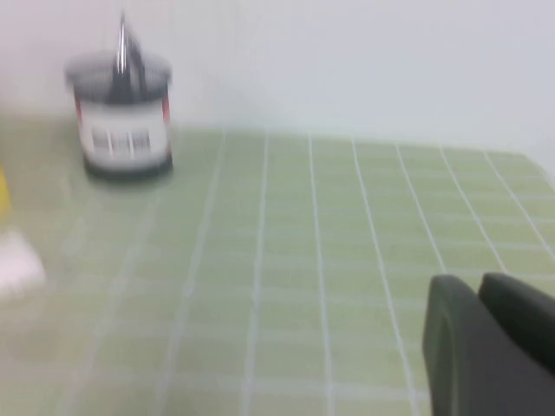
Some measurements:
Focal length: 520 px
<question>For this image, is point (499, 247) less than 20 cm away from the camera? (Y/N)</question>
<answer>N</answer>
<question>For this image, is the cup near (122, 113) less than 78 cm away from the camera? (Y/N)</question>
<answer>Y</answer>
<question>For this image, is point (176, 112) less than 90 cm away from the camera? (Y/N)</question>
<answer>Y</answer>
